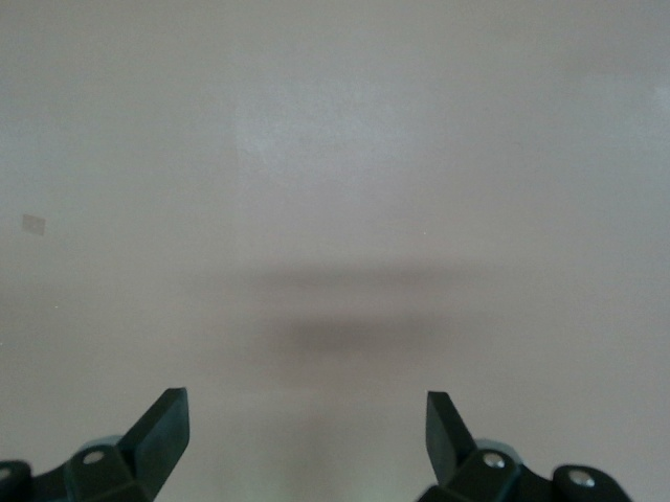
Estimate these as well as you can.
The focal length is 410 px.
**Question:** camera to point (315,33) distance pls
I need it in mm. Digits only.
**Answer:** 511

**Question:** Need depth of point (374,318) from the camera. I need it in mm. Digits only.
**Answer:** 562

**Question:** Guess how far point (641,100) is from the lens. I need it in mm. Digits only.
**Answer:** 523

